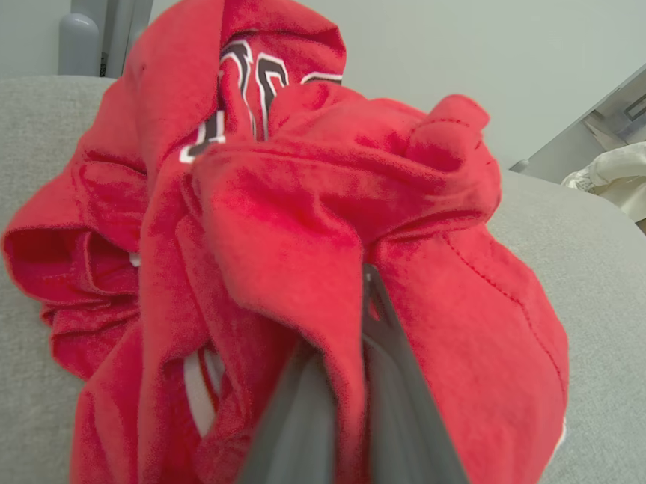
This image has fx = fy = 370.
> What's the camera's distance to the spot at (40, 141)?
0.196 metres
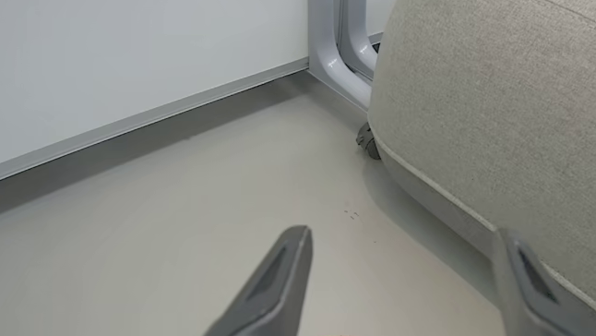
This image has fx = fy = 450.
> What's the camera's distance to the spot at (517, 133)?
0.383 metres
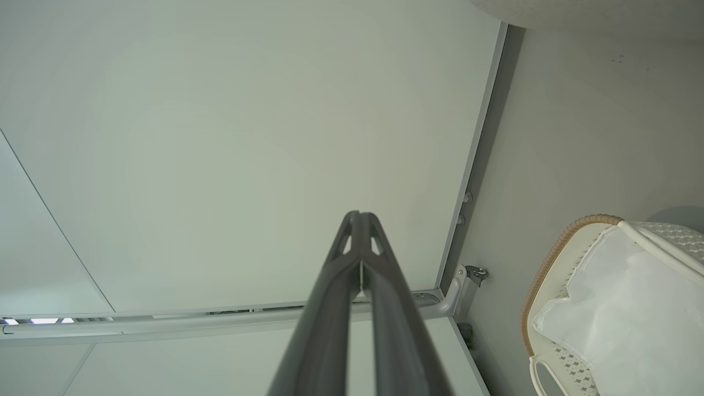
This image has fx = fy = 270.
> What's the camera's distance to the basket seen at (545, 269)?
0.429 metres
